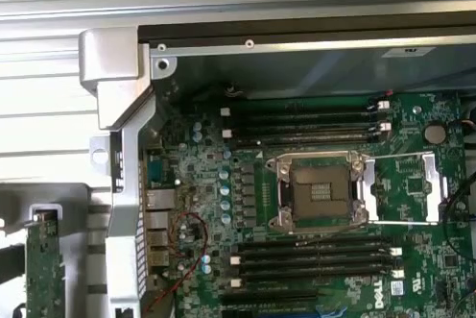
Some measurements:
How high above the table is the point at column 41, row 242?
6.0 cm.
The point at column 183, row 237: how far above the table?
2.1 cm.
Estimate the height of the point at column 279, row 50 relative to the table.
16.4 cm.
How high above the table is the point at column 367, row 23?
16.4 cm.
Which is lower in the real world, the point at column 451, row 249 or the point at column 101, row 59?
The point at column 451, row 249.
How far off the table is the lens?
37.3 cm.
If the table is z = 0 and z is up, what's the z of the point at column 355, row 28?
16.4 cm.
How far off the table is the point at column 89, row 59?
16.4 cm.
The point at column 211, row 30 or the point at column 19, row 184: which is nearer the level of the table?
The point at column 19, row 184.
